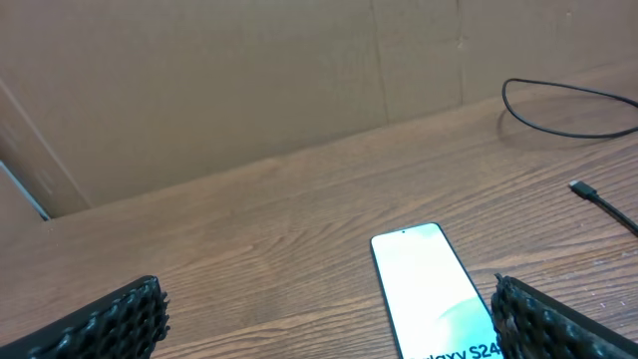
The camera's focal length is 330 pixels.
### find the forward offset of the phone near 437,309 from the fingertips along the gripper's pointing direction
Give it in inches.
4.6

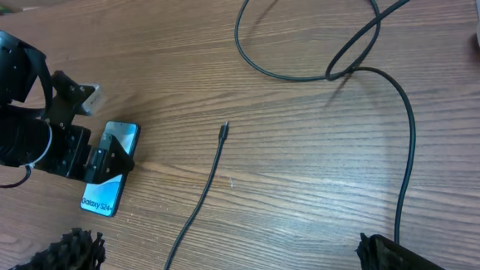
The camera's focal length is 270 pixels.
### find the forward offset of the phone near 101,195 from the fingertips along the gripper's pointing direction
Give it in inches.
11.5

